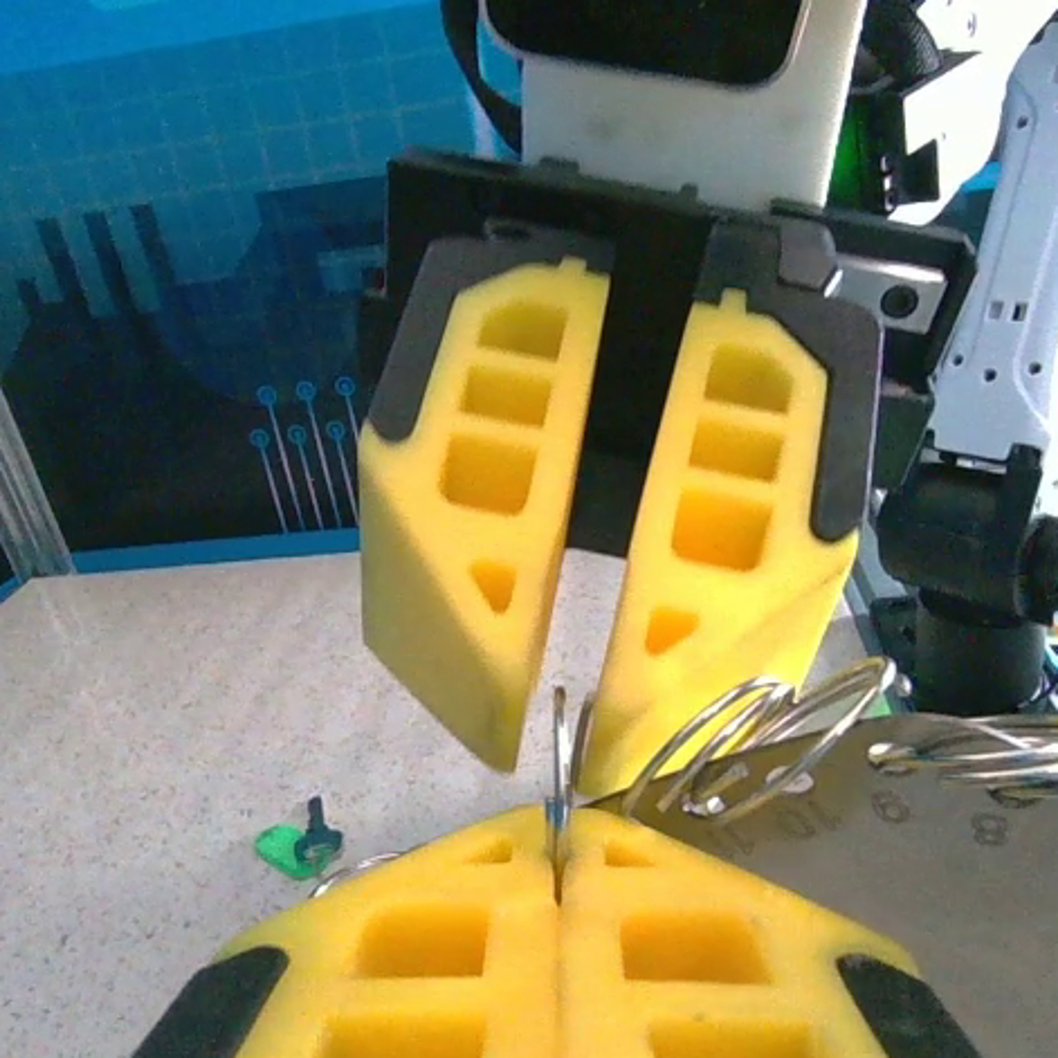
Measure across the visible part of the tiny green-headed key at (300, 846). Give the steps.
Physical size ≈ 3.4 cm
Edge pixels: (272, 866), (331, 826)
Size in pixels = √((331 − 272)² + (866 − 826)²) = 71 px
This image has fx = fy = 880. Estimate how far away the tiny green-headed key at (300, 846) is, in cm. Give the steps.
Distance from the camera = focal length × physical size ÷ size in pixels = 880 × 3.4 ÷ 71 = 42.1 cm
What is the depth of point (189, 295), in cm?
73.9
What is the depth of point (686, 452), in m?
0.105
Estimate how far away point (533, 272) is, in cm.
12.0
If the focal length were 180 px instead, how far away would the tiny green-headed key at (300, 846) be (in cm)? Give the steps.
Distance from the camera = focal length × physical size ÷ size in pixels = 180 × 3.4 ÷ 71 = 8.6 cm
